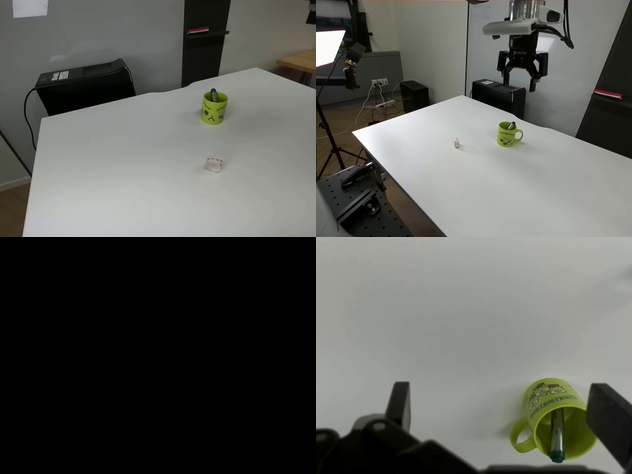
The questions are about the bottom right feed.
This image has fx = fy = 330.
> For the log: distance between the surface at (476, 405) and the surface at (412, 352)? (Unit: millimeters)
Approximately 138 millimeters
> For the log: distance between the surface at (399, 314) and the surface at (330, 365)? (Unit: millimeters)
Approximately 146 millimeters
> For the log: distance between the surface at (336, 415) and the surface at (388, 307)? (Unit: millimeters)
Approximately 215 millimeters
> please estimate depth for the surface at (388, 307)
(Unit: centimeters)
Approximately 49.4 centimeters
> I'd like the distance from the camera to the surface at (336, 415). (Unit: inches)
Approximately 21.7 inches
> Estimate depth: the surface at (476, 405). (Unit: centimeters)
Approximately 54.9 centimeters
